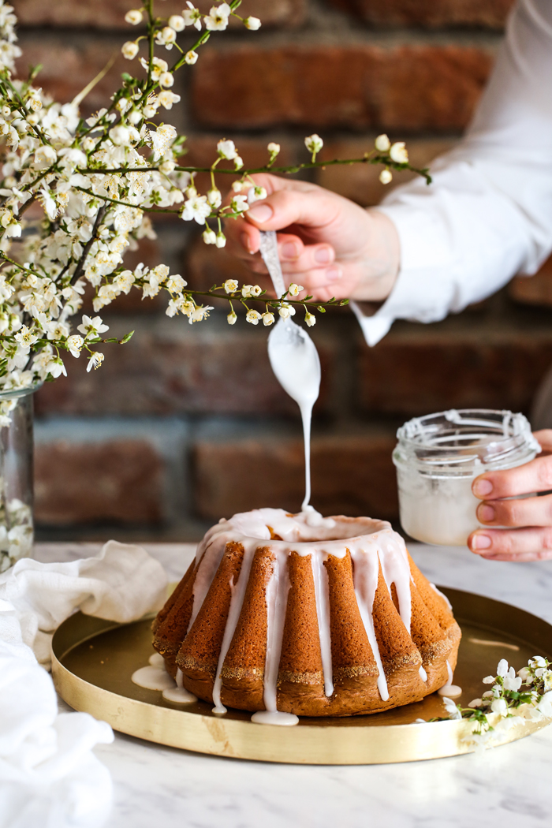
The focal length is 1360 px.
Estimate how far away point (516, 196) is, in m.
1.217
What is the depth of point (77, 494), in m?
1.340
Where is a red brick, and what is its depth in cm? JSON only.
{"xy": [338, 87], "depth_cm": 126.5}
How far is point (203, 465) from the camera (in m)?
1.316
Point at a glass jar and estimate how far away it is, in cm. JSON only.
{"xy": [454, 468], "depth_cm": 88.0}
